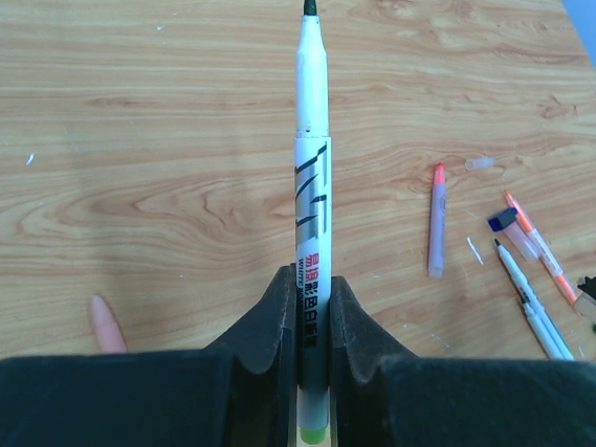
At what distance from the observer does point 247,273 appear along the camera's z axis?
253 millimetres

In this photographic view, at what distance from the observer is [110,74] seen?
0.854 feet

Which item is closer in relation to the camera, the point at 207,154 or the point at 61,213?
the point at 61,213

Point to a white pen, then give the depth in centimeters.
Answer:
[312,132], 10.4 centimeters

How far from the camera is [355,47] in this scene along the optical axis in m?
0.363

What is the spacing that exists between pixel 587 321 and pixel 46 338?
1.423 feet

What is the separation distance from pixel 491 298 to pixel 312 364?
0.878 ft

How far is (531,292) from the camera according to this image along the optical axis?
33.8cm

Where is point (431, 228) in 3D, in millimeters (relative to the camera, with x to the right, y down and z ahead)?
(107, 4, 323)

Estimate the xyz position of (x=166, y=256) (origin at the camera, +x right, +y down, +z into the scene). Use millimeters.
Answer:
(-75, 19, 237)

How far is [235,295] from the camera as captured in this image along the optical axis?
0.246 m

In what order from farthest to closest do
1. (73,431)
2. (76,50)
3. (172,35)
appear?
(172,35) > (76,50) > (73,431)

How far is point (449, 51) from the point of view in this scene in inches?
16.61

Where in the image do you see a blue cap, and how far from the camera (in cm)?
(503, 219), 35.3 cm

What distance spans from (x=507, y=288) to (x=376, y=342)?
0.308 meters

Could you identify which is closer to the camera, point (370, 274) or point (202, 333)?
point (202, 333)

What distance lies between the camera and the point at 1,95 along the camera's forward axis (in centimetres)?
23.0

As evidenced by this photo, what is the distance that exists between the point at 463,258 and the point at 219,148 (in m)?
0.213

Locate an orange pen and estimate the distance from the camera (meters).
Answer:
(539, 243), 0.368 meters

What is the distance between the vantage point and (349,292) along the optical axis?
121mm
